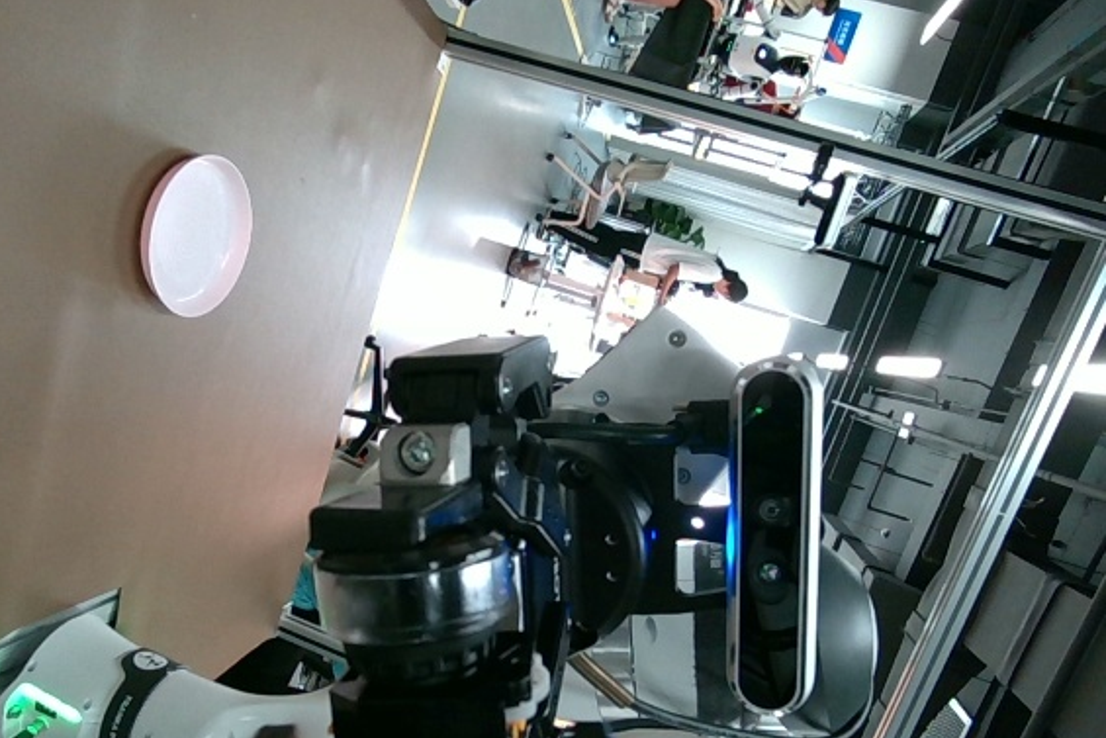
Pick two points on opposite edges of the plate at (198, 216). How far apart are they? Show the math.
Real size ~ 17.8 cm
Edges: (196, 157), (196, 316)
Size in the image = 316 - 157 = 159 px
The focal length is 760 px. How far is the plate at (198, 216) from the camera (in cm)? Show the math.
Depth = focal length * real size / size in the image = 760 * 17.8 / 159 = 85.1 cm
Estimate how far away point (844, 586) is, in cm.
31.1
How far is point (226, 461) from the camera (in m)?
1.10
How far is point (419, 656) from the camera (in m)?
0.20
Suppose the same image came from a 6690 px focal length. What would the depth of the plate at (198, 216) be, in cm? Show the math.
Depth = focal length * real size / size in the image = 6690 * 17.8 / 159 = 748.9 cm
